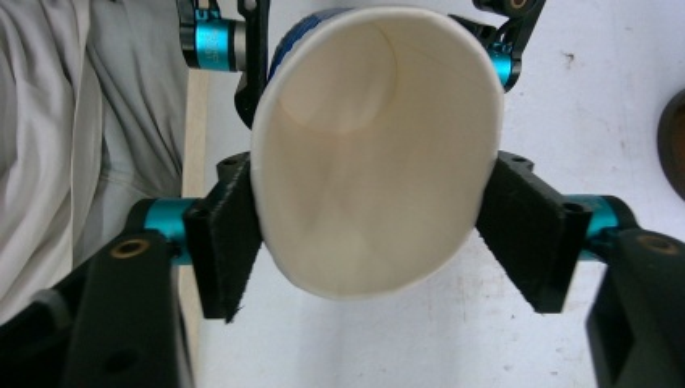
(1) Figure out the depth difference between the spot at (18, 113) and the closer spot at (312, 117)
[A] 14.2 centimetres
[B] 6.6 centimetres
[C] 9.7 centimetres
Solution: [C] 9.7 centimetres
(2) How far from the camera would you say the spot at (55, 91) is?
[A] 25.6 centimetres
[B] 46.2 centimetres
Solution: [A] 25.6 centimetres
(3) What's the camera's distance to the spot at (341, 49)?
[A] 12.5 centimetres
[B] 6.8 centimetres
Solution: [A] 12.5 centimetres
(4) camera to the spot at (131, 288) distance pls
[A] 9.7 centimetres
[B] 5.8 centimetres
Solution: [B] 5.8 centimetres
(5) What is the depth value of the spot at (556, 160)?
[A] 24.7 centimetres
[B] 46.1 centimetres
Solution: [A] 24.7 centimetres
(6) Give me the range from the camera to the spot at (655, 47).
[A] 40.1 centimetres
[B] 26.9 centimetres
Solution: [B] 26.9 centimetres
